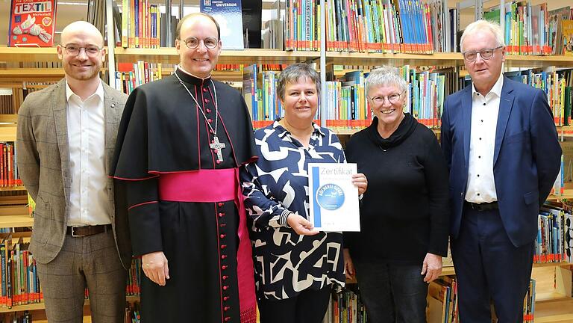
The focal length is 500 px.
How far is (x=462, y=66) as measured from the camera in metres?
3.83

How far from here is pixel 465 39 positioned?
2637 millimetres

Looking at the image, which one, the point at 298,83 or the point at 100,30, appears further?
the point at 100,30

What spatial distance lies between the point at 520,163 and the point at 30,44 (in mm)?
2791

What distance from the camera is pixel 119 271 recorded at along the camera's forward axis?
93.6 inches

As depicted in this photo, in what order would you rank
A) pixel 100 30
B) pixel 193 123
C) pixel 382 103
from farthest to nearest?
pixel 100 30 > pixel 382 103 > pixel 193 123

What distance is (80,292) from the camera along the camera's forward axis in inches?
91.9

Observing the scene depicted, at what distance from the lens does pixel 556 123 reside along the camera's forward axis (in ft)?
11.9

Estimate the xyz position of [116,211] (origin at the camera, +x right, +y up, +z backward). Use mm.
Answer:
(-783, -231, -2320)

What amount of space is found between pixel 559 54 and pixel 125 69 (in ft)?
10.3

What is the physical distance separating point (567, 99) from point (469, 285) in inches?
72.1

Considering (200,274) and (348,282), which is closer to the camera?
(200,274)

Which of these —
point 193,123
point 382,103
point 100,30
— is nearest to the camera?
point 193,123

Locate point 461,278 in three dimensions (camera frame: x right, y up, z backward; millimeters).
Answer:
(942, -629, -2719)

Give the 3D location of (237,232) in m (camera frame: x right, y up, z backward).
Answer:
(-0.22, -0.32, -2.31)

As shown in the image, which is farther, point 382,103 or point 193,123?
point 382,103

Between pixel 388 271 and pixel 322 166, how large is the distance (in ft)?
2.31

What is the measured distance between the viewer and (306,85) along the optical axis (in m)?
2.47

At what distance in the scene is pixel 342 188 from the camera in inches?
97.0

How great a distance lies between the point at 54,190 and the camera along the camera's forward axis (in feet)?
7.49

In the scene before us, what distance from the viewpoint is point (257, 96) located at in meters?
3.23

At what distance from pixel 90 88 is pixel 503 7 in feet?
9.31

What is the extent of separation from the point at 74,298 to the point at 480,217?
2023 millimetres
